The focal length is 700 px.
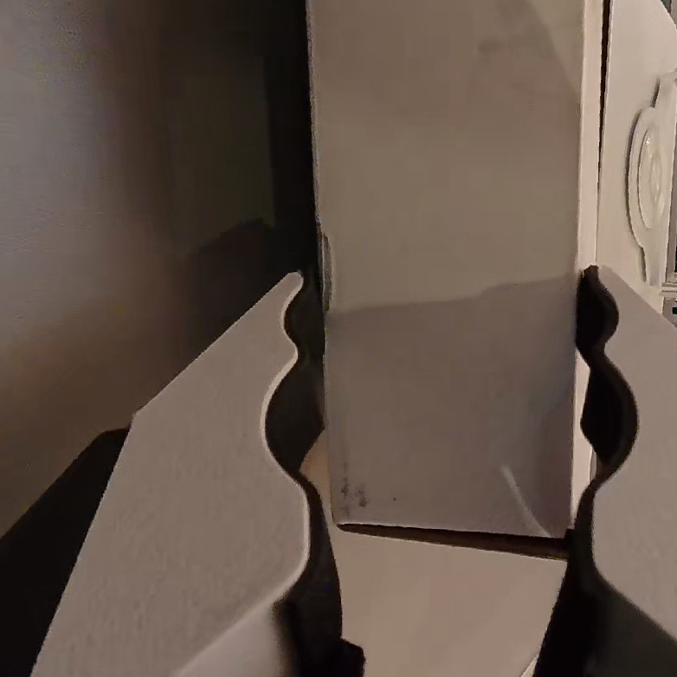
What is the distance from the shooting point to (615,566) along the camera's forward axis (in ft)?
0.23

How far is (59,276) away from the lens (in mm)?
136

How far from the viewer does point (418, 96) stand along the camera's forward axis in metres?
0.13

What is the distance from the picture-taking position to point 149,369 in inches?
5.99

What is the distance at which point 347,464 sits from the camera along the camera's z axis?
5.82 inches

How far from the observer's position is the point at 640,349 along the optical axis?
0.328 feet
